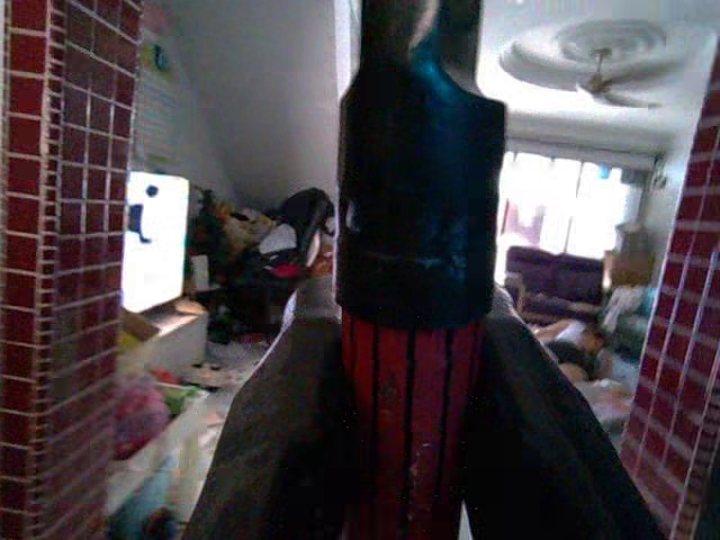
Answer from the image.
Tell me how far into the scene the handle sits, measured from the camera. 62 millimeters
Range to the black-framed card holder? no black-framed card holder visible
